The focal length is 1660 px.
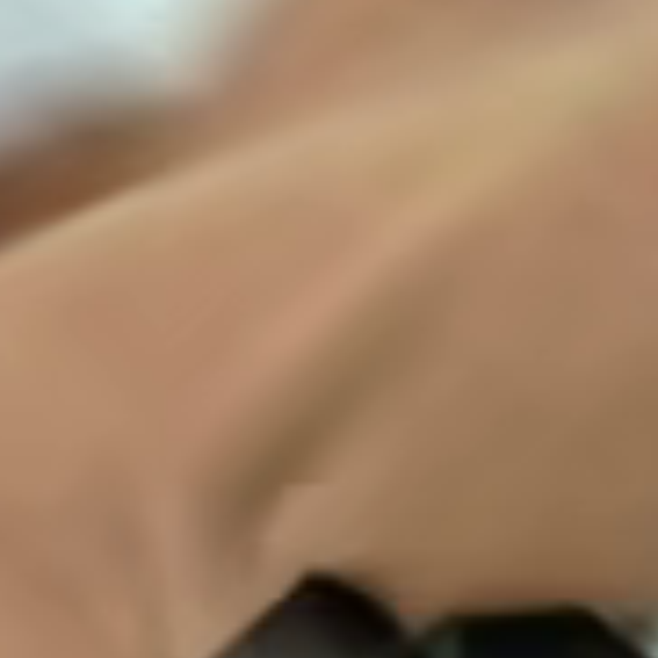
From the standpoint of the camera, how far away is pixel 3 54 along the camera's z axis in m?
0.323

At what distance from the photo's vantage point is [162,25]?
0.302m

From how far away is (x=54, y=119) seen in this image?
1.045ft

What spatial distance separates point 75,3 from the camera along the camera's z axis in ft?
1.021

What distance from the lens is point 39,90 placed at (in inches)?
12.61
